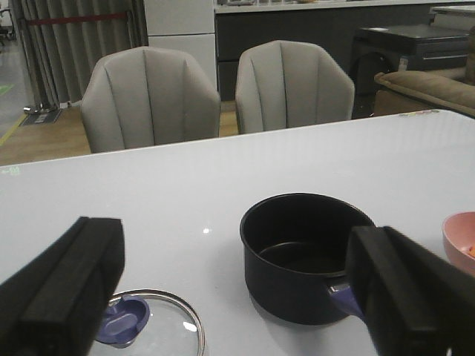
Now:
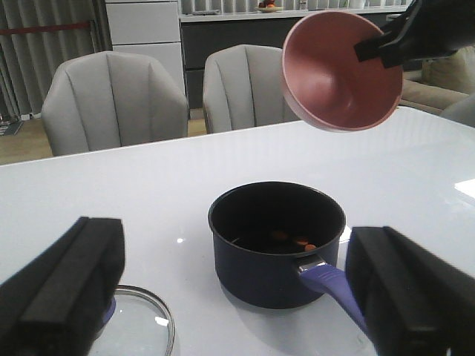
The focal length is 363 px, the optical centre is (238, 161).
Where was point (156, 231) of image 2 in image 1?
[188, 234]
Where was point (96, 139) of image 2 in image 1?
[131, 135]
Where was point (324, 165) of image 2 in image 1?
[357, 172]
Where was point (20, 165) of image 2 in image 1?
[61, 160]
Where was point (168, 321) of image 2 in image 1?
[197, 328]
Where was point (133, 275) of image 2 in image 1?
[164, 280]
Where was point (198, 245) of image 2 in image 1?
[228, 252]
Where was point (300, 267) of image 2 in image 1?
[332, 287]
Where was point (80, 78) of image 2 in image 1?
[117, 74]
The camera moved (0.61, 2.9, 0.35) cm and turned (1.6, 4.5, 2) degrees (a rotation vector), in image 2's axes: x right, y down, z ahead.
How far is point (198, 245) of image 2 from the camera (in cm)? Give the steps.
Match in image 1: (228, 252)
Lens distortion: small
With the camera's turn undone = (228, 252) rotated by (-1.6, -4.5, -2) degrees = (203, 264)
Shift in y = 264 - 245 = 19 px
Pixels from centre = 264 - 161 = 103 px
Depth = (focal length · move down - pixels from centre · move ahead) / shift = (363 · 2.9 - 103 · 0.35) / 19 = (1052.7 - 36.05) / 19 = 1016.65 / 19 = 53.5 cm
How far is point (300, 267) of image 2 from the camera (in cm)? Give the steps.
Match in image 1: (332, 287)
Lens distortion: small
With the camera's turn undone = (332, 287) rotated by (-1.6, -4.5, -2) degrees = (307, 293)
Shift in y = 293 - 267 = 26 px
Pixels from centre = 293 - 161 = 132 px
Depth = (focal length · move down - pixels from centre · move ahead) / shift = (363 · 2.9 - 132 · 0.35) / 26 = (1052.7 - 46.2) / 26 = 1006.5 / 26 = 38.7 cm
